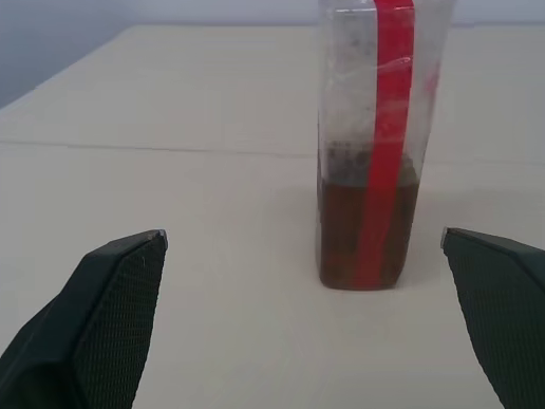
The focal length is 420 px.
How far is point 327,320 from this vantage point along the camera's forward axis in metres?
0.194

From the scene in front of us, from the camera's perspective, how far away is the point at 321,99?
162 mm

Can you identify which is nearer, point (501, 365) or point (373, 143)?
point (501, 365)

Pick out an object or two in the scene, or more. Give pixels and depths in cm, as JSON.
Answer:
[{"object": "bottle", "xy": [377, 132], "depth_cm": 16.0}, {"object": "reddish-brown drink", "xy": [367, 231], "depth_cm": 18.5}]

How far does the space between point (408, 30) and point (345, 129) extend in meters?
0.041

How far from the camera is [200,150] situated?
33.2 cm

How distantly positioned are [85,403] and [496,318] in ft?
0.240

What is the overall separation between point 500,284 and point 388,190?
0.098 metres

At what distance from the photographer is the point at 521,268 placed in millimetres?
72

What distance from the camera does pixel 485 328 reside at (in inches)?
3.27

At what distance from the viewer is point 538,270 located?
71mm

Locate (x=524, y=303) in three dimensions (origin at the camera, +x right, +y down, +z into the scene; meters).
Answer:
(0.044, 0.017, 0.071)

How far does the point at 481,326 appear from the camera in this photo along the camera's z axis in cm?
8.5

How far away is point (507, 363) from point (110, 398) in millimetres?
70

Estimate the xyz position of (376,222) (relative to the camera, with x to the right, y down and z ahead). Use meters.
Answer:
(0.046, 0.008, 0.183)

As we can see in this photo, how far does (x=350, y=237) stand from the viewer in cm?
18.8

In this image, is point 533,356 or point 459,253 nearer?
point 533,356

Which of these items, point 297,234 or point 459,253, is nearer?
point 459,253
